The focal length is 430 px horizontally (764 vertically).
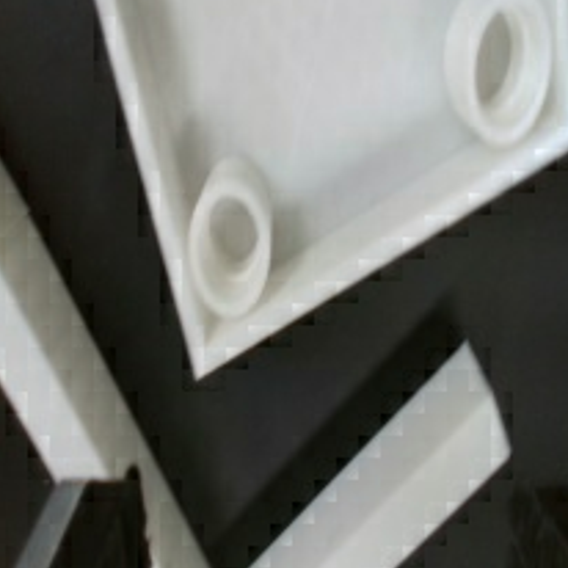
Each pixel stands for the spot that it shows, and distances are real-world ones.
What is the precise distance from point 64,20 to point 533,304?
0.748 feet

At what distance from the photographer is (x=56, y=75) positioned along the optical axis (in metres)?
0.193

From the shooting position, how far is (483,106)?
18.3 centimetres

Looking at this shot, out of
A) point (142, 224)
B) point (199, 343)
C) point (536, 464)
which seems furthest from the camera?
point (536, 464)

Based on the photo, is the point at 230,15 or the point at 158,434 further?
the point at 158,434

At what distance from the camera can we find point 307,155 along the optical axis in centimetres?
19.6

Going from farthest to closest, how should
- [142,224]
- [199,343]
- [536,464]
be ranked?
[536,464] > [142,224] > [199,343]

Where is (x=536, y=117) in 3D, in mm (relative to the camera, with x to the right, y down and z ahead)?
(100, -37, 171)

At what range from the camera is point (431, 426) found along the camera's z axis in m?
0.205

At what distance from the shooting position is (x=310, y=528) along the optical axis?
0.739ft

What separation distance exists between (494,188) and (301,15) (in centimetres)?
8.8

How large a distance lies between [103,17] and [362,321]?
0.134m

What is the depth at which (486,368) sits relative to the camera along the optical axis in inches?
8.62

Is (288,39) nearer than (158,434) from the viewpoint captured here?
Yes

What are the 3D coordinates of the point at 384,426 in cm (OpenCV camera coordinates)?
(5.2, 4.1, 22.5)

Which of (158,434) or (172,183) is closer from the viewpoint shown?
(172,183)

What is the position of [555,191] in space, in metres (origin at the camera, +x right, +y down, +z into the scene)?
(0.127, -0.024, 0.201)

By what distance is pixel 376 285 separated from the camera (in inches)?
8.28

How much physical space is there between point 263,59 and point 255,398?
0.094 m

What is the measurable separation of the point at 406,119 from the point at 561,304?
0.097 m

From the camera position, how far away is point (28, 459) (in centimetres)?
23.0

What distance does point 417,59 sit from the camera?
18.7 cm

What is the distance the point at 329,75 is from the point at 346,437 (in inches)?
4.09
